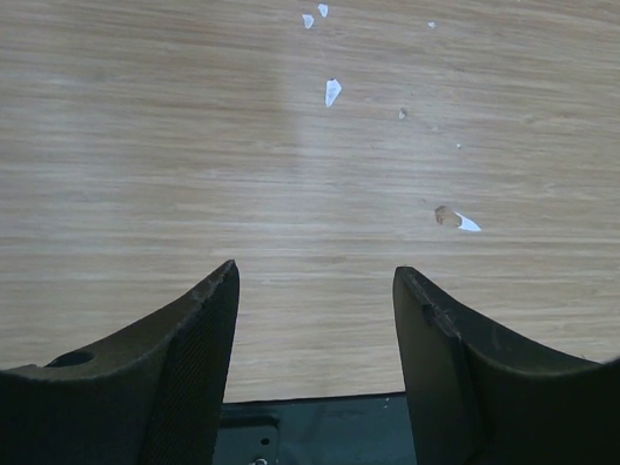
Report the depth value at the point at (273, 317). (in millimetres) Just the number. 320
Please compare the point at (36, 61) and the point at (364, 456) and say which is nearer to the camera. point at (36, 61)
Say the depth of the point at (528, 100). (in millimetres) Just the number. 293
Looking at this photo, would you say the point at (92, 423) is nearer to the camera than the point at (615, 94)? yep
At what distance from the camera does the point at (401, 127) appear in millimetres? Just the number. 286
